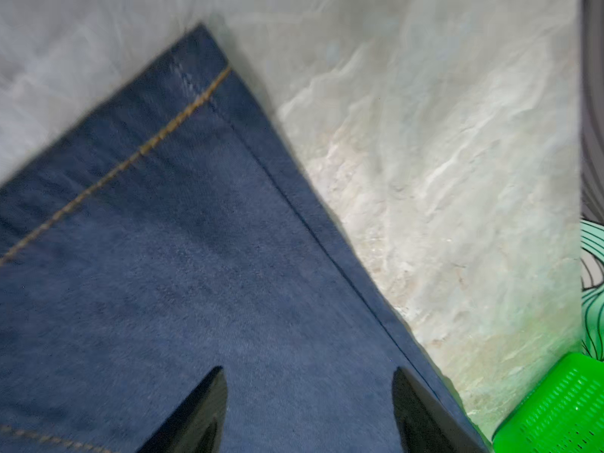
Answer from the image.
Need to know the nearer one: the surface at 375,304 or the surface at 33,105. Answer in a sentence.
Pretty sure it's the surface at 33,105.

How far away does the surface at 107,225 sit from the point where this was shot? Answer in a sentence.
It's 3.7 inches away.

distance from camera to the surface at 271,83? Answer in a sentence.
It's 3.9 inches away.

Give me the range from the camera to the surface at 445,438. Tell me briefly.
2.4 inches.

Between the surface at 142,362 and the surface at 173,130, which is nearer the lens? Tell me briefly.
The surface at 173,130, I think.

